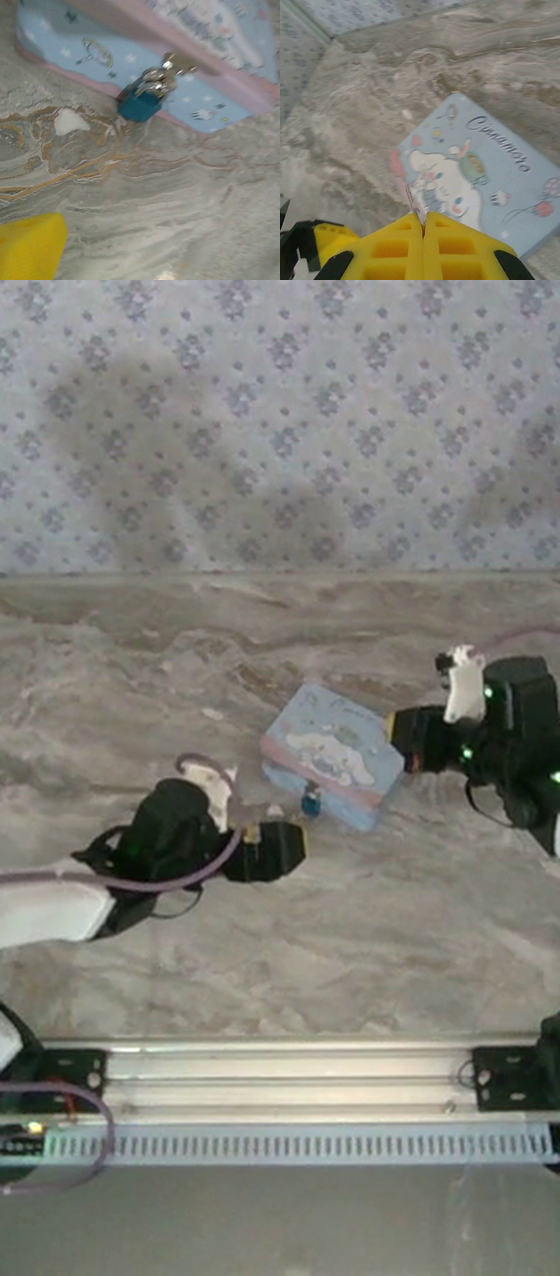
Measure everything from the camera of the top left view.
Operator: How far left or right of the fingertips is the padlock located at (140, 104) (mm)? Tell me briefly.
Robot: Just about 26 mm to the left.
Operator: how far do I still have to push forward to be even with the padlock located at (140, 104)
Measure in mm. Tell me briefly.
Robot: 85 mm ahead.
